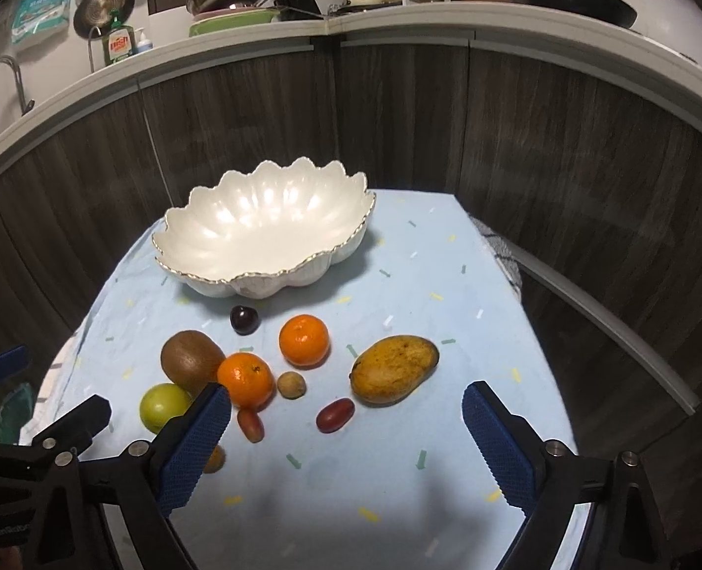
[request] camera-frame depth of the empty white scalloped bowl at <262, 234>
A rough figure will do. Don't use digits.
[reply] four hundred eighteen millimetres
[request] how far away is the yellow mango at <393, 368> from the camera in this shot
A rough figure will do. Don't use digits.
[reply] two hundred seventeen millimetres
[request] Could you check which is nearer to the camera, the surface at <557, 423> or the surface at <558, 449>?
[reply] the surface at <558, 449>
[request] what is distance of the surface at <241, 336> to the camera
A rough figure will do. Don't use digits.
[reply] two hundred ninety millimetres
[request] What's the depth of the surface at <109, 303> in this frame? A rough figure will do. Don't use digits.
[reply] three hundred twenty-three millimetres
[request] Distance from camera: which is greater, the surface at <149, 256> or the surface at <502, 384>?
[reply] the surface at <149, 256>
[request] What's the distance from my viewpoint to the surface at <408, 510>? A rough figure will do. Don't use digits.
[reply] one hundred sixty-three millimetres
